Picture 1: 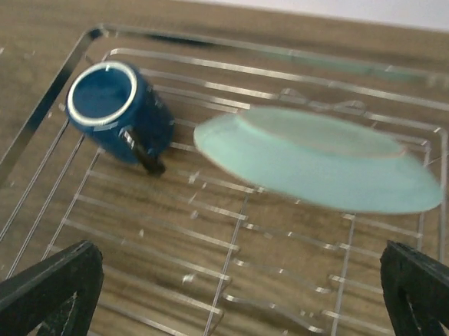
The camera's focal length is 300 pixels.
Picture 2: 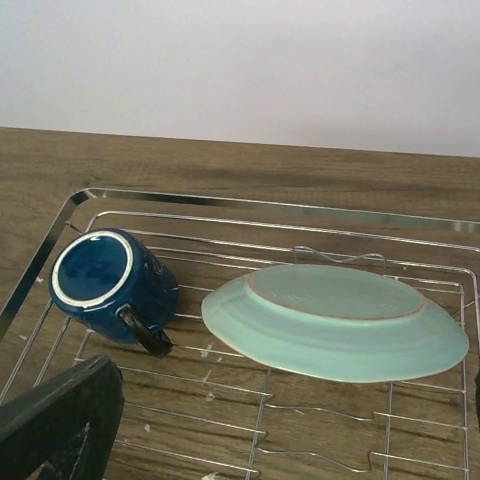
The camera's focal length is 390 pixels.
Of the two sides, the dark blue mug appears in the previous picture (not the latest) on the left.
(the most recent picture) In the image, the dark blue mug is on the left.
